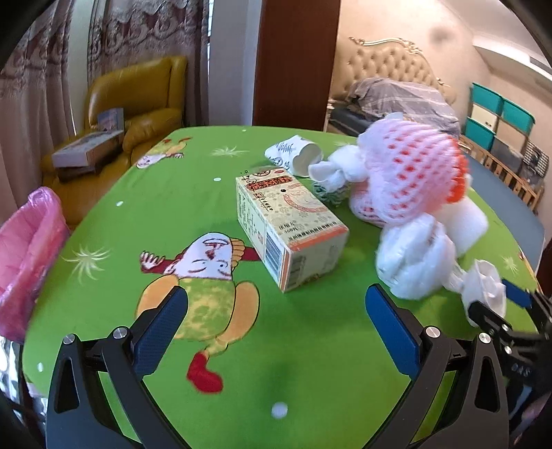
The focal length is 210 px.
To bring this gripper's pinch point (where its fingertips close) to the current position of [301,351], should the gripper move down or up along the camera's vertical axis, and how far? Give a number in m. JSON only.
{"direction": "down", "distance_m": 0.050}

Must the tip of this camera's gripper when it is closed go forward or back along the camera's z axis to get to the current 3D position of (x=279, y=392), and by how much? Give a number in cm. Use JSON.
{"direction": "back", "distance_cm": 2.4}

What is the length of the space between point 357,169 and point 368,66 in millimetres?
2072

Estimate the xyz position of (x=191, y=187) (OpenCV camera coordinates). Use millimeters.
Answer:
(-115, -54, 264)

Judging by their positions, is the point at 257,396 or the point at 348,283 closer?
the point at 257,396

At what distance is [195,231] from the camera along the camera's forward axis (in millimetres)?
205

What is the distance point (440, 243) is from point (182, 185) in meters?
0.297

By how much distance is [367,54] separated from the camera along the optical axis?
1.364 m

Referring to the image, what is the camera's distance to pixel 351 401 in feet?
0.329

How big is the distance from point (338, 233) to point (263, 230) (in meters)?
0.054

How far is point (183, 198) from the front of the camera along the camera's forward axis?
0.243m

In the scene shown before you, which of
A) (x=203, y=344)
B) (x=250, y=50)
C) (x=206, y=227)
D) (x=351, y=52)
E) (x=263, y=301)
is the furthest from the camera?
(x=351, y=52)

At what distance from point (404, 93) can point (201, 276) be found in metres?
1.956

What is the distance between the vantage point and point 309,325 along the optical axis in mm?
144

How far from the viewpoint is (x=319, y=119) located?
2.406 ft

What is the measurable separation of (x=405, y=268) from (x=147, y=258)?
0.740ft

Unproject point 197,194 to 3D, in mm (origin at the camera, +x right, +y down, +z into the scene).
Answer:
(-101, -42, 252)

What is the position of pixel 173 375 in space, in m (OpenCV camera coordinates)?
(-0.070, 0.099, 0.105)

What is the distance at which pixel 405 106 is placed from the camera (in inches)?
51.58

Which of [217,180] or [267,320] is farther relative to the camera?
[217,180]

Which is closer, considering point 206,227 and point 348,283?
point 348,283

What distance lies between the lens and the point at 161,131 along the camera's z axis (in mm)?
828

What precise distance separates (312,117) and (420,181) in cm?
72.6

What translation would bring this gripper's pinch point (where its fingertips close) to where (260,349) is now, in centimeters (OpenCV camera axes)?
(-1.2, 4.8, -0.2)

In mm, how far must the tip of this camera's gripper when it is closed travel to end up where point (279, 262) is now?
20

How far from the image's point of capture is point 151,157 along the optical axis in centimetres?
33.8

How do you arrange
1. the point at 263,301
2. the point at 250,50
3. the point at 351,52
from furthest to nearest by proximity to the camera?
the point at 351,52 > the point at 250,50 > the point at 263,301
